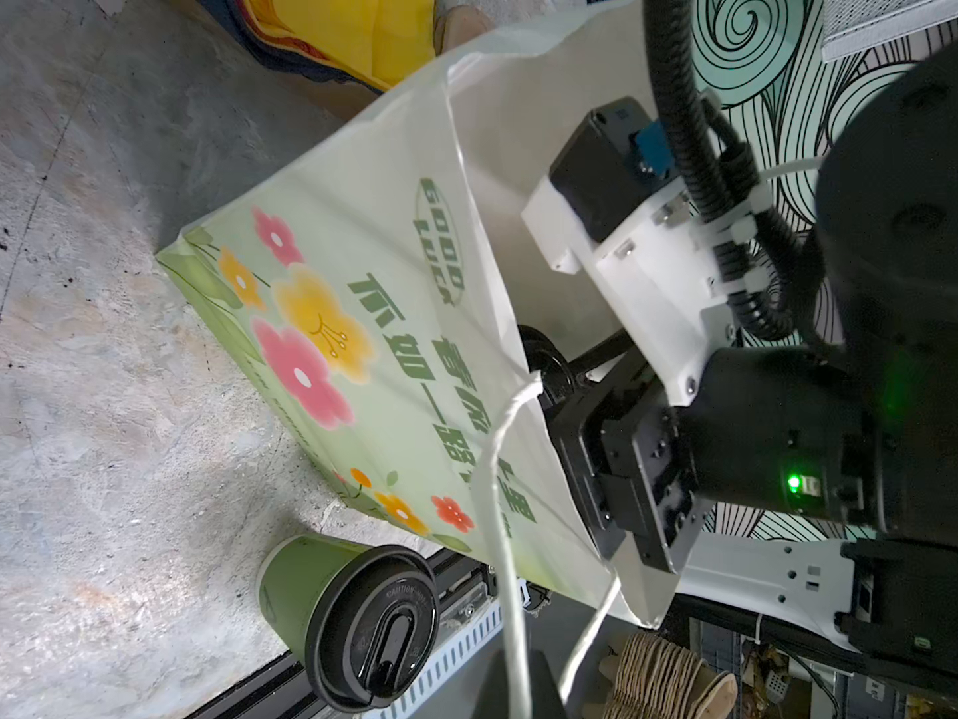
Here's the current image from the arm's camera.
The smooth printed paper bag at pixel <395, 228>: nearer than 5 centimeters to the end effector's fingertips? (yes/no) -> No.
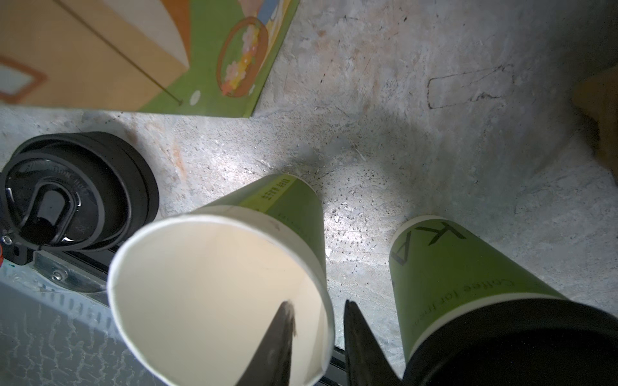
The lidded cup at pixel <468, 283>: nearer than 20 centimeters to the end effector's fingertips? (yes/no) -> Yes.
